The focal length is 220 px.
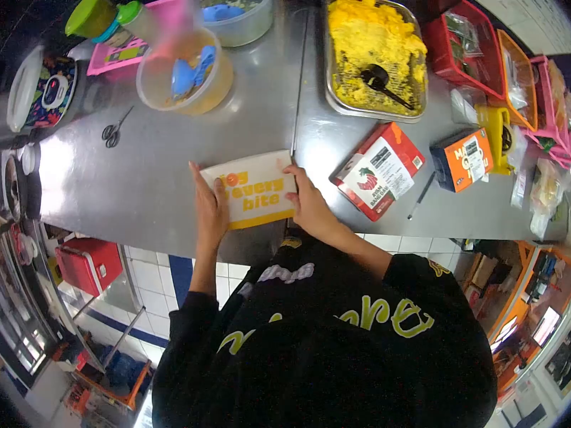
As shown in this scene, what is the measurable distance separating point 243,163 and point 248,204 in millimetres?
74

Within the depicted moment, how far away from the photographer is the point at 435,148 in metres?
0.41

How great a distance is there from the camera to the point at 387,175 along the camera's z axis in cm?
38.0

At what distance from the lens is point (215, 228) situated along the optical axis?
0.37 metres

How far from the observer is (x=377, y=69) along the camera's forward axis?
1.077 ft

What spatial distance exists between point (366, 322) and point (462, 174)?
0.42m

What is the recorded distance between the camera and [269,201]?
398mm

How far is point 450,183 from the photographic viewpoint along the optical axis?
15.78 inches

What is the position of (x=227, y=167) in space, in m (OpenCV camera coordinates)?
(-0.105, -0.084, 0.384)

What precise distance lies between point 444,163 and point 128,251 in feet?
6.52

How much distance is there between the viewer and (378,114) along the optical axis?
352 millimetres

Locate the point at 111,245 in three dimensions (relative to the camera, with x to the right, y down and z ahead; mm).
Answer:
(-1249, 229, 1203)

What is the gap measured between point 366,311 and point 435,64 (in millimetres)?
569

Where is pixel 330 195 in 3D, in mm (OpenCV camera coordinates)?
(95, -40, 461)

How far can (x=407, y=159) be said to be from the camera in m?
0.37

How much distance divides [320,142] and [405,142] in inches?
6.87

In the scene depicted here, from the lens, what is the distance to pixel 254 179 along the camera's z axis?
0.39 m
